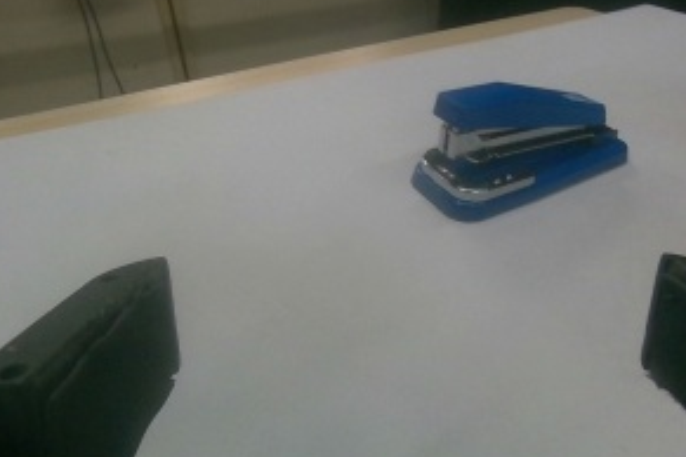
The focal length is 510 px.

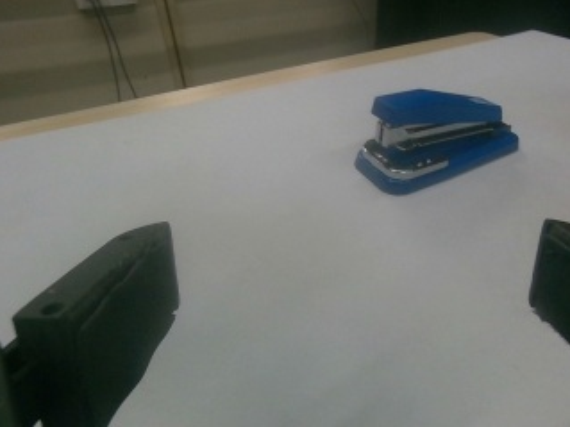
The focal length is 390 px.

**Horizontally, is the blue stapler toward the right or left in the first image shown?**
right

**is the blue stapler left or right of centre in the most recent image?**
right

